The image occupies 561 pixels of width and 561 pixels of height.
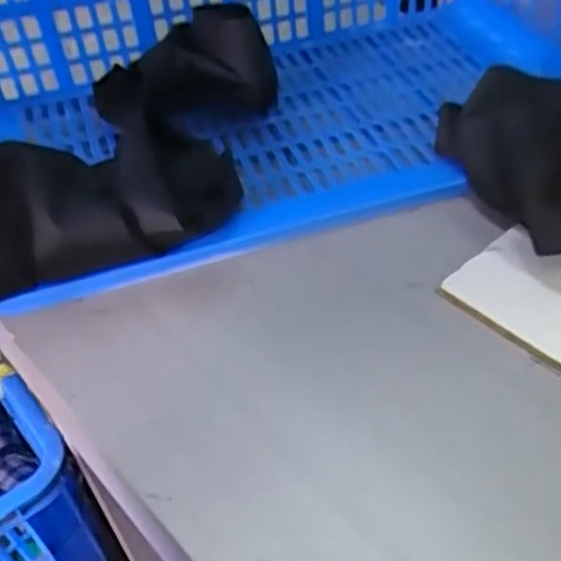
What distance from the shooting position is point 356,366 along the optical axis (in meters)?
0.510

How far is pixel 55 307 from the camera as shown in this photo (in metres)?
0.576

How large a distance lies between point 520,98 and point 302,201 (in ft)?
0.679

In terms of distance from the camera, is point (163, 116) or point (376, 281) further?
point (163, 116)

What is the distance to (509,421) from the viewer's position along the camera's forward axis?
1.535 feet

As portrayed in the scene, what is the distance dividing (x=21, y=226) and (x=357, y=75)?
0.402 m

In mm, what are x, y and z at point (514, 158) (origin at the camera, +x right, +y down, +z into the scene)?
(197, -103, 596)

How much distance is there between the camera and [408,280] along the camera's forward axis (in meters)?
0.563

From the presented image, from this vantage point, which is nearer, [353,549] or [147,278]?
[353,549]

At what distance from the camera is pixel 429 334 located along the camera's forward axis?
20.75 inches

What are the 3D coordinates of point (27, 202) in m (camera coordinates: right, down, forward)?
(-0.181, -0.055, 0.524)

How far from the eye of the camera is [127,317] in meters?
0.558

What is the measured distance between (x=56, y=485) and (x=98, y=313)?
18.1 cm

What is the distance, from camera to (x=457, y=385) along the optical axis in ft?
1.615

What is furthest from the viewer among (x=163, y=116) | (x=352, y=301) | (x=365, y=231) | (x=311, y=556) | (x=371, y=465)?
(x=163, y=116)

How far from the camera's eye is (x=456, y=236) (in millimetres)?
585

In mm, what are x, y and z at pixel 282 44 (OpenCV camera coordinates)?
(3, -263, 813)

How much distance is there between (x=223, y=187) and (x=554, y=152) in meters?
0.274

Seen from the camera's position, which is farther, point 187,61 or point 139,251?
point 187,61

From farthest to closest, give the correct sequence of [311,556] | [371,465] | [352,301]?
[352,301] > [371,465] > [311,556]

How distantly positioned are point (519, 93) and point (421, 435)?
0.321 meters

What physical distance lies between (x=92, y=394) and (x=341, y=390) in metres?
0.175

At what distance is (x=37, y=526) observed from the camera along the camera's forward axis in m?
0.651
